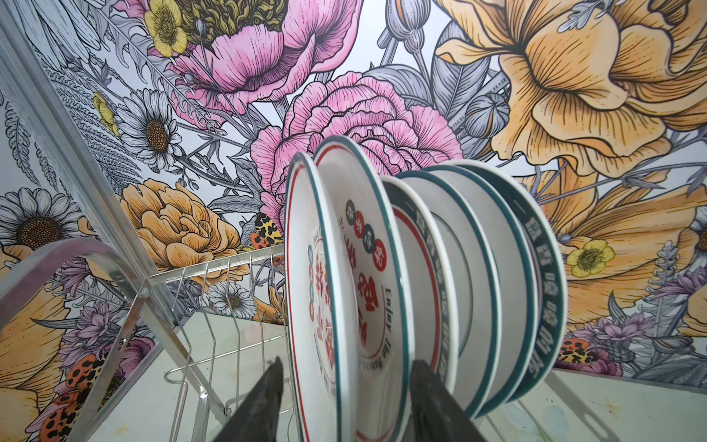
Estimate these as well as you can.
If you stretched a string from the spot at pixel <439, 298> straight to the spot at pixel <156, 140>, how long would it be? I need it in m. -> It comes to 0.505 metres.
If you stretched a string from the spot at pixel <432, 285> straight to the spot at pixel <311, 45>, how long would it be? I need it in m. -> It comes to 0.323 metres.
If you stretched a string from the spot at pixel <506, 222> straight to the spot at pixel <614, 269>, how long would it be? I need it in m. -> It comes to 0.406 metres.
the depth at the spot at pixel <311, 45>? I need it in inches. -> The camera is 12.3 inches from the spot at pixel <311, 45>.
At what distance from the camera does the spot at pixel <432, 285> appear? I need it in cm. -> The camera is 11.8 centimetres from the spot at pixel <432, 285>.
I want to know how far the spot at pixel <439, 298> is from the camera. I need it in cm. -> It's roughly 11.3 centimetres from the lens.
